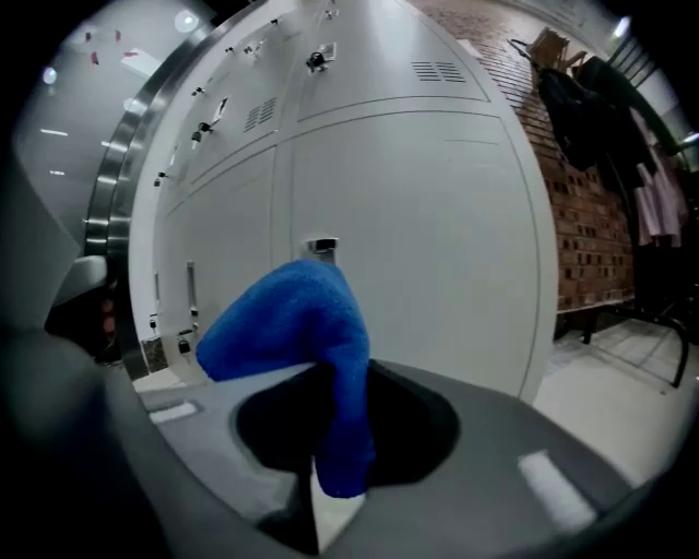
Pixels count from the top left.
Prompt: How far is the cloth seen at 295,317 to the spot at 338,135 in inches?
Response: Estimated: 8.0 inches.

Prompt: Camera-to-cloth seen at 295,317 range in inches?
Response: The cloth seen at 295,317 sits about 3.5 inches away.

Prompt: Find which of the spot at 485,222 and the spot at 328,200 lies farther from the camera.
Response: That's the spot at 328,200.

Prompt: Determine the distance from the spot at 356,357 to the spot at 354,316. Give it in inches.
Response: My estimate is 1.0 inches.

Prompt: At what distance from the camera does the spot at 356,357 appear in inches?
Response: 3.6 inches or so.

